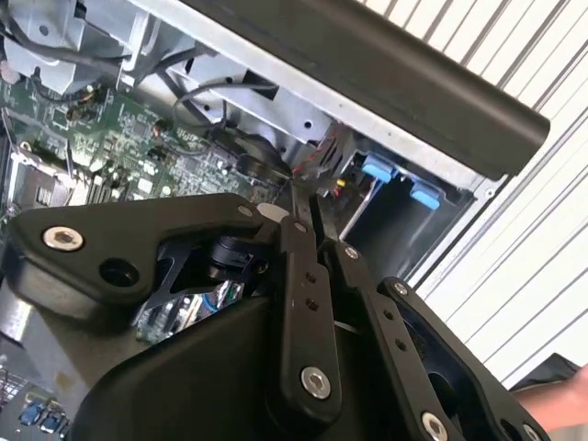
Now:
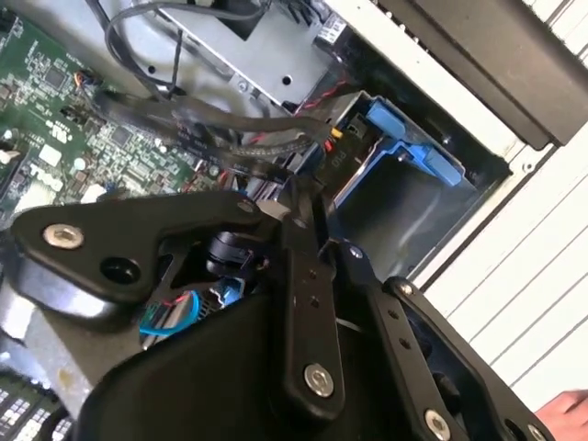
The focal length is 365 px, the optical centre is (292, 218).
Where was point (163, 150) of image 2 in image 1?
[224, 172]
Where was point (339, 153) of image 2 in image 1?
[345, 195]
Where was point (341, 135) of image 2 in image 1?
[344, 184]
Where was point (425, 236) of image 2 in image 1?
[424, 241]
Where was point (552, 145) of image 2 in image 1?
[507, 175]
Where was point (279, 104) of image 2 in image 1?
[305, 142]
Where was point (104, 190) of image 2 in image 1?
hidden
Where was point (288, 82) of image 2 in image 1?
[309, 125]
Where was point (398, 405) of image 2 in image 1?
on the gripper
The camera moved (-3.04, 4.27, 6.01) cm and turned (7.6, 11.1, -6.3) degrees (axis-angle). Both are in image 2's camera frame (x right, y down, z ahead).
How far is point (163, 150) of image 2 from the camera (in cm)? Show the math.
In image 1: (224, 172)
Lens distortion: small
Without the rotation = (224, 172) rotated by (-7.6, -11.1, 6.3) degrees = (151, 208)
Parallax in y = 208 - 150 = 58 px
Pixels from centre = 208 - 218 = -10 px
Depth = (focal length * move down - pixels from centre * move ahead) / parallax = (365 * 4.27 - (-10) * 6.01) / 58 = (1558.55 - (-60.1)) / 58 = 1618.65 / 58 = 27.9 cm
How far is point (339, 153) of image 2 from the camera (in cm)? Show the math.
In image 1: (345, 195)
Lens distortion: small
Without the rotation = (345, 195) rotated by (-7.6, -11.1, 6.3) degrees = (273, 246)
Parallax in y = 246 - 153 = 93 px
Pixels from centre = 246 - 218 = 28 px
Depth = (focal length * move down - pixels from centre * move ahead) / parallax = (365 * 4.27 - 28 * 6.01) / 93 = (1558.55 - 168.28) / 93 = 1390.27 / 93 = 14.9 cm
